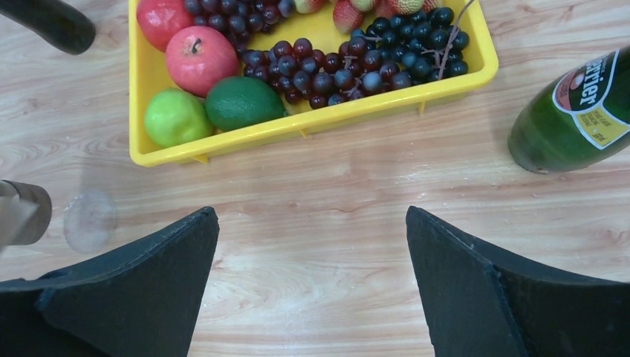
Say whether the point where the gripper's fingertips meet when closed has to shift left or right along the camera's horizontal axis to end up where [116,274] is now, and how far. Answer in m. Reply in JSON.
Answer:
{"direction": "left", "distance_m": 0.040}

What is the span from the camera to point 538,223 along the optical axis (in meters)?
0.291

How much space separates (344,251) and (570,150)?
8.13 inches

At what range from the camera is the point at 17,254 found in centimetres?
43.2

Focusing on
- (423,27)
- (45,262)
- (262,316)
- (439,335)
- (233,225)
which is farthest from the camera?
(45,262)

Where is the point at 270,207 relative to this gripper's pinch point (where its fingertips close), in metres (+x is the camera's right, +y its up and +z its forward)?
(-0.041, -0.017, 0.208)

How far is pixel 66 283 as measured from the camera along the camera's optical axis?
0.208 feet

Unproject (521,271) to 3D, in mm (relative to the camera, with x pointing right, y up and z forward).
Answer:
(49, -22, 74)

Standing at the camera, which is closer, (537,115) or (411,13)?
(537,115)

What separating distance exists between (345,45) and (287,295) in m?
0.268

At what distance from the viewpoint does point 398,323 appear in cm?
30.2

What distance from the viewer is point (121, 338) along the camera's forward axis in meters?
0.076

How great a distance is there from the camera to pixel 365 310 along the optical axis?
0.311 m

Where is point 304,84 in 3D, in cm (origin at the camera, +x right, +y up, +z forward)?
(-0.7, 9.1, 31.6)

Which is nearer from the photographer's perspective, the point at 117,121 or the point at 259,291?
the point at 259,291

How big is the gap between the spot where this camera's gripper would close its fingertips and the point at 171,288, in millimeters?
64

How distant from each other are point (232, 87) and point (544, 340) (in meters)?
0.317

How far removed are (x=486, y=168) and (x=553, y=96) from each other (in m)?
0.104

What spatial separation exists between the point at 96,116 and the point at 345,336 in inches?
17.25

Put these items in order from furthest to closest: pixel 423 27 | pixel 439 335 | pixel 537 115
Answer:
pixel 423 27 → pixel 537 115 → pixel 439 335

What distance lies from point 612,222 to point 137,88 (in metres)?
0.491

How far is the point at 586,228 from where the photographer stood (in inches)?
11.08

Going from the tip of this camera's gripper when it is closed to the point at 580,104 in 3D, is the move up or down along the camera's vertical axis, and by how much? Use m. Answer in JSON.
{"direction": "up", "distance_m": 0.063}

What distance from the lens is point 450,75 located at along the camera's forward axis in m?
0.296

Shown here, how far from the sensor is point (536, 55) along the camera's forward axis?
32.2cm

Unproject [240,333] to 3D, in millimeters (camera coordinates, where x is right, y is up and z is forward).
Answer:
(-76, -166, 336)

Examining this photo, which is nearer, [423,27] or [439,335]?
[439,335]
